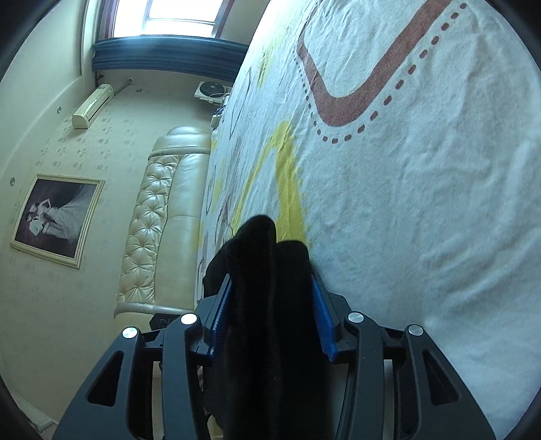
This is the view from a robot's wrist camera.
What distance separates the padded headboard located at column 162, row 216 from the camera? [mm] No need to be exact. Around 1204 mm
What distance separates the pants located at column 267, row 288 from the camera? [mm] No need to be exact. Around 101 mm
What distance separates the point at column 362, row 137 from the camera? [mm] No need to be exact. Around 92 mm
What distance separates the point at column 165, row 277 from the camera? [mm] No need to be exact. Around 1034 mm
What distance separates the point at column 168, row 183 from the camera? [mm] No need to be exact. Around 1314 mm
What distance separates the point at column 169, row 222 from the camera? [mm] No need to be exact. Around 1188 mm
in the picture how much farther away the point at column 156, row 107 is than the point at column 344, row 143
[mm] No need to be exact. Around 1770 mm
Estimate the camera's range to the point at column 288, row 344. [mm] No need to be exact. Around 94 mm
